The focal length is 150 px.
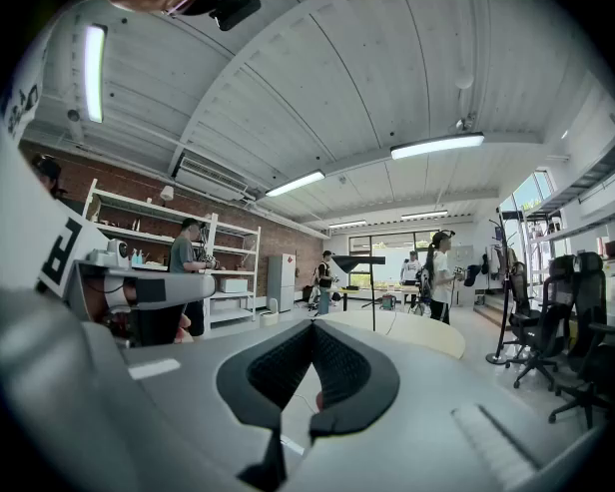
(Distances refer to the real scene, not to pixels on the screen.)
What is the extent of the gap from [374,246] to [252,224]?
380.7cm

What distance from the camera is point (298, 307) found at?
11.709 ft

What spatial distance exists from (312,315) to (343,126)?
3243 mm

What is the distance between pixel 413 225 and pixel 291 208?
11.881 feet

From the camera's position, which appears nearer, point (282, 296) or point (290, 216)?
point (282, 296)

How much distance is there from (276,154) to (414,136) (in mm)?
1800

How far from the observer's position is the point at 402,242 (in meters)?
4.24

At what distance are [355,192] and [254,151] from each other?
1991 millimetres

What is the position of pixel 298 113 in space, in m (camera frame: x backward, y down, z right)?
(-1.270, -1.373, -0.111)

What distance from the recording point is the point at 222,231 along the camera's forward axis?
269.9cm

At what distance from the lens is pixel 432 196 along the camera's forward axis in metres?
2.51

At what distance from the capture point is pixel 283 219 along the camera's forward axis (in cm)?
368.3

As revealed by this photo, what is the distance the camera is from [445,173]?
1.76 meters

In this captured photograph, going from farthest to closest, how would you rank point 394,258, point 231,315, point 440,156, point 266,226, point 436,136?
1. point 394,258
2. point 266,226
3. point 231,315
4. point 440,156
5. point 436,136

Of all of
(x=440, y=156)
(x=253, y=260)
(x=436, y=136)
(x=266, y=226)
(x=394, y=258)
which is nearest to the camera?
(x=436, y=136)

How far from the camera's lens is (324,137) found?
158.7cm

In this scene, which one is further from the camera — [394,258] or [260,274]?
[394,258]

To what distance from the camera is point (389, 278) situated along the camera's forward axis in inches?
169.60

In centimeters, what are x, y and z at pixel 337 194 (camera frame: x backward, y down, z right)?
(-299.6, -107.8, 62.5)

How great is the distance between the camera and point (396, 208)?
2.97m

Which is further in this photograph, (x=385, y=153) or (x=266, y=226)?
(x=266, y=226)

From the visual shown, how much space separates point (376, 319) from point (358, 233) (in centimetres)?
430.2

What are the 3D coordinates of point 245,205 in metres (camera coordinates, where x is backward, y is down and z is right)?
(-3.004, -0.858, -1.311)
